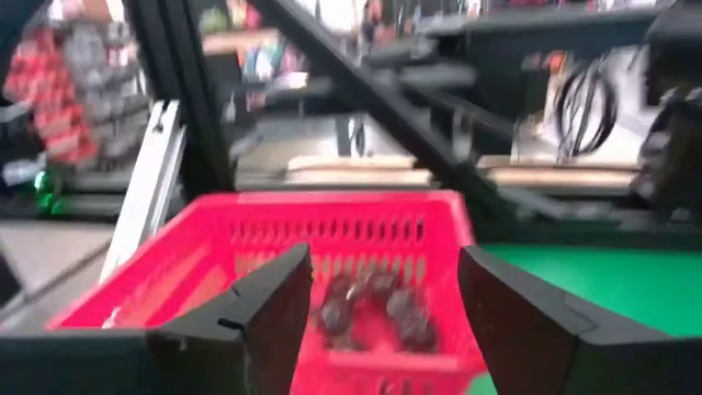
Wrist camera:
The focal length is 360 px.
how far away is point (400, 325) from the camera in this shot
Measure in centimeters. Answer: Along the camera's viewing axis, point (400, 325) is 17.3 centimeters out.
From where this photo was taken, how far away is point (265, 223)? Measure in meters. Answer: The camera sees point (265, 223) at a depth of 0.215 meters.
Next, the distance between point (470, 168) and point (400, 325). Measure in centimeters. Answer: The straight-line distance between point (470, 168) and point (400, 325) is 11.3 centimeters.
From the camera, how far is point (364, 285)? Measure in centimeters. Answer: The z-distance from the camera to point (364, 285) is 19.9 centimeters.
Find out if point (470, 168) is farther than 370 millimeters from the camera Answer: no
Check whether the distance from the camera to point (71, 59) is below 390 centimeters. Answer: yes
